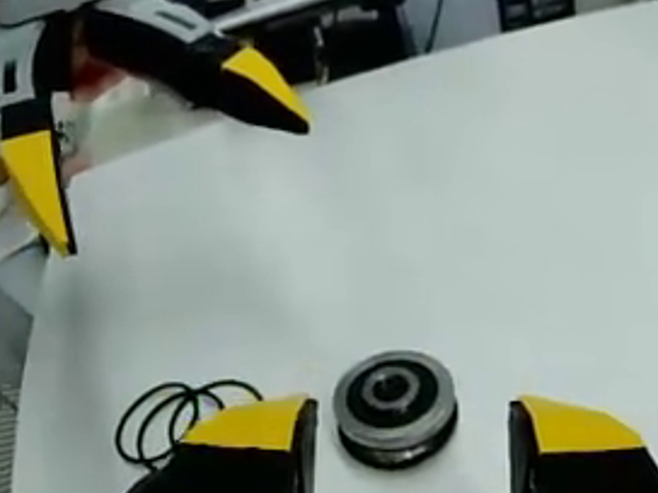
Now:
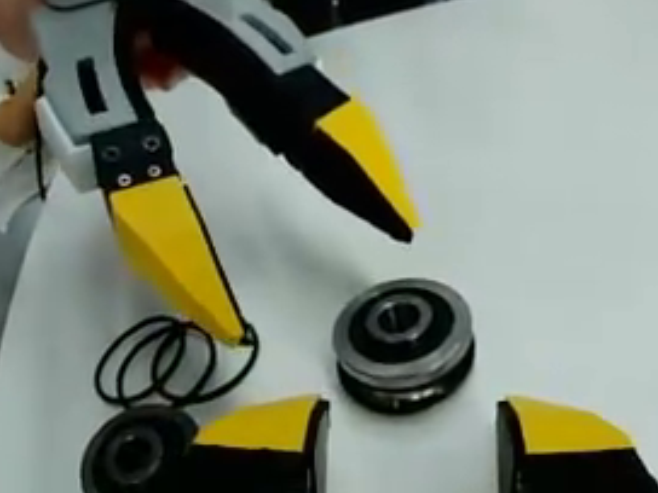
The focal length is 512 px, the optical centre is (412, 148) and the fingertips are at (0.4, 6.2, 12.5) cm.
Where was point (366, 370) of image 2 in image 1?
[363, 433]
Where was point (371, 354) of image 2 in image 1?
[366, 419]
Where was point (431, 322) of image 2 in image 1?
[419, 392]
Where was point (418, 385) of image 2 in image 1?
[409, 446]
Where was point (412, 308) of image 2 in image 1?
[401, 379]
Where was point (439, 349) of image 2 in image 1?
[426, 414]
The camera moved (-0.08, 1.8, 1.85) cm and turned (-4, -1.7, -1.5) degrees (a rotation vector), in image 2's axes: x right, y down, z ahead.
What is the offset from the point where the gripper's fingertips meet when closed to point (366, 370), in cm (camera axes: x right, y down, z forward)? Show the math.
Match in image 1: (363, 433)
Lens distortion: too large to triangulate
Estimated depth ~ 13.1 cm
Right of the camera ~ -1.3 cm
Down from the camera ~ 6.1 cm
From the fingertips = (right, down, depth) - fingertips = (-1.3, 6.1, 13.1) - (0.4, 6.2, 12.5) = (-1.7, -0.1, 0.6) cm
Would closing now pinch that exact spot? maybe
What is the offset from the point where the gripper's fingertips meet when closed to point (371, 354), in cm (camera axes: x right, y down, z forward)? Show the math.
Match in image 1: (366, 419)
Lens distortion: too large to triangulate
Estimated depth ~ 13.6 cm
Right of the camera ~ -1.2 cm
Down from the camera ~ 5.8 cm
From the fingertips = (right, down, depth) - fingertips = (-1.2, 5.8, 13.6) - (0.4, 6.2, 12.5) = (-1.6, -0.4, 1.1) cm
Would closing now pinch that exact spot? maybe
